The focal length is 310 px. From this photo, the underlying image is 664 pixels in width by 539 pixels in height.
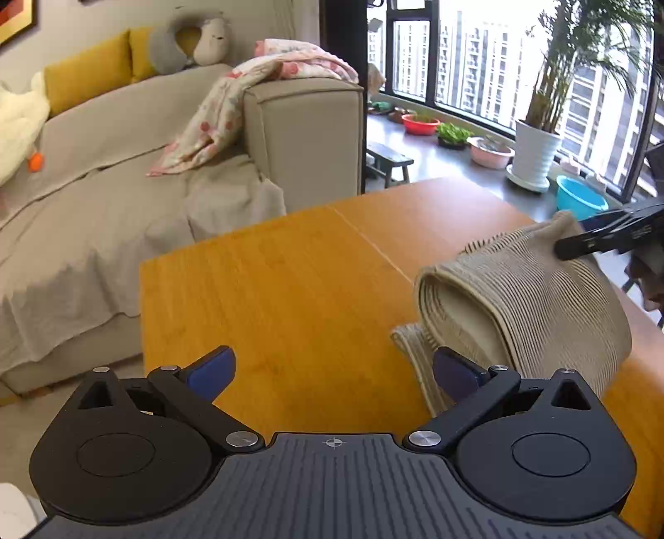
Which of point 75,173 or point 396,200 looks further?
point 75,173

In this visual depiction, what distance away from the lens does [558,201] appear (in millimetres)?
1447

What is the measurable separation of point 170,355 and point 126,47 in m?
1.294

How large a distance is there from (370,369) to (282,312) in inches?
3.84

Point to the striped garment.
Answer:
[519,299]

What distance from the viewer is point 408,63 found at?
2.585 m

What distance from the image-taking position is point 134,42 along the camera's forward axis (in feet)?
2.536

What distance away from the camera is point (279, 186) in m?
0.673

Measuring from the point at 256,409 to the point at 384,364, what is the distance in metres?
0.107

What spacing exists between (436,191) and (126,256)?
622 mm

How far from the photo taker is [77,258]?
51.1cm

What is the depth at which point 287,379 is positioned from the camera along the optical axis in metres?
0.233

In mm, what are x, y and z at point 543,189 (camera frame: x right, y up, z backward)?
(1313, 525, -1545)

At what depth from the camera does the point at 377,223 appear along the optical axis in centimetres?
39.3

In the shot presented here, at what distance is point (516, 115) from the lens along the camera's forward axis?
1860 mm

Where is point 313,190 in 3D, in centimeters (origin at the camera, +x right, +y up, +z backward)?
(-4.2, 19.9, -71.7)

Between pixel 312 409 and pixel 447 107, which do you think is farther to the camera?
pixel 447 107

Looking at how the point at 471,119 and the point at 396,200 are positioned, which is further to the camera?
the point at 471,119
